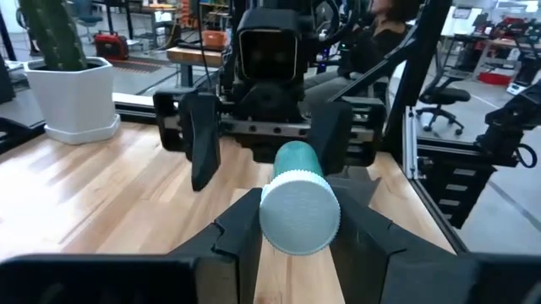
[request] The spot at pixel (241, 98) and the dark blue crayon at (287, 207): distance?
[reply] no dark blue crayon in view
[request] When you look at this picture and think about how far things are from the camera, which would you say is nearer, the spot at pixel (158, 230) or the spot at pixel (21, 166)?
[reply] the spot at pixel (158, 230)
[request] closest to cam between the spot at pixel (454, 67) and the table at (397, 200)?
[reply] the table at (397, 200)
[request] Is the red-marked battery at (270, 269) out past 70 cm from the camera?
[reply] not in view
